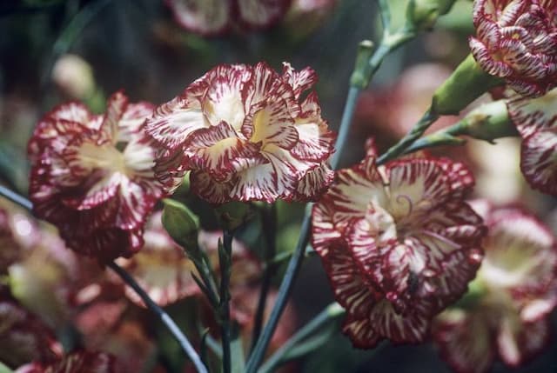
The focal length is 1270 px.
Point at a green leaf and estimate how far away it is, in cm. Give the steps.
Pixel: (309, 344)
Edge pixels: (280, 362), (335, 329)
Size in the image = √((335 − 280)² + (362 − 329)²) = 64 px
Physical size ≈ 2.2 cm
Distance = focal length × physical size ÷ size in the image = 1270 × 2.2 ÷ 64 = 43.7 cm
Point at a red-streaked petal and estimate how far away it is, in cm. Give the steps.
Pixel: (519, 255)
Edge pixels: (506, 209), (531, 298)
Size in the image = √((531 − 506)² + (298 − 209)²) = 92 px
Physical size ≈ 3.4 cm
Distance = focal length × physical size ÷ size in the image = 1270 × 3.4 ÷ 92 = 46.9 cm
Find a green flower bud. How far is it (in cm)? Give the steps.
Pixel: (462, 88)
Edge pixels: (432, 111), (485, 71)
Size in the image = √((485 − 432)² + (111 − 71)²) = 66 px
Physical size ≈ 2.0 cm
Distance = focal length × physical size ÷ size in the image = 1270 × 2.0 ÷ 66 = 38.5 cm
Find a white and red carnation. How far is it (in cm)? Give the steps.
Pixel: (397, 244)
Edge pixels: (371, 347), (418, 159)
Size in the image = √((418 − 371)² + (347 − 159)²) = 194 px
Physical size ≈ 5.8 cm
Distance = focal length × physical size ÷ size in the image = 1270 × 5.8 ÷ 194 = 38.0 cm
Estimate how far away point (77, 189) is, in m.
0.394
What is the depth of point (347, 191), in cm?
38.4
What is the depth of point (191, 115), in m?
0.357
